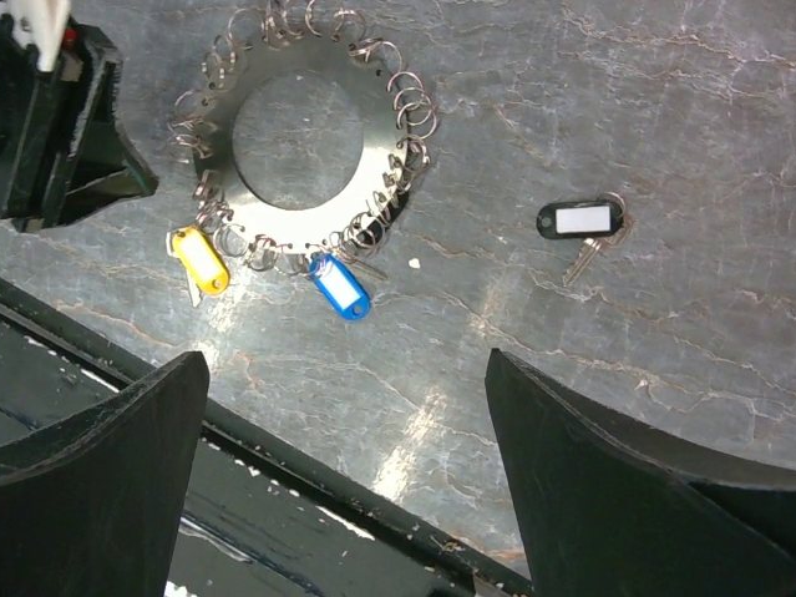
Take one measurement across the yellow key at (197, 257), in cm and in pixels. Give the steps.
Actual size ~ 5.0 cm
Edge pixels: (176, 231), (224, 289)
Apparent size = sqrt((224 - 176)**2 + (289 - 231)**2) = 75 px
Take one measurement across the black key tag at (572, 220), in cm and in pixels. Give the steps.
Actual size ~ 4.9 cm
Edge pixels: (537, 226), (623, 212)
Apparent size = sqrt((623 - 537)**2 + (226 - 212)**2) = 87 px
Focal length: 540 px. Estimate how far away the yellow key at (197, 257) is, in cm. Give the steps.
Distance from the camera = focal length * actual size / apparent size = 540 * 5.0 / 75 = 36.0 cm
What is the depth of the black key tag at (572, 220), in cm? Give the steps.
Distance from the camera = focal length * actual size / apparent size = 540 * 4.9 / 87 = 30.4 cm
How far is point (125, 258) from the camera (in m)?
0.370
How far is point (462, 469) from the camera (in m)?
0.353
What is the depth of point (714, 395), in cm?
32.2
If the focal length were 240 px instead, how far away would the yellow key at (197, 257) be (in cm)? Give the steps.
Distance from the camera = focal length * actual size / apparent size = 240 * 5.0 / 75 = 16.0 cm
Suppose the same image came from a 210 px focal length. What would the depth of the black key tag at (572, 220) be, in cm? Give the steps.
Distance from the camera = focal length * actual size / apparent size = 210 * 4.9 / 87 = 11.8 cm
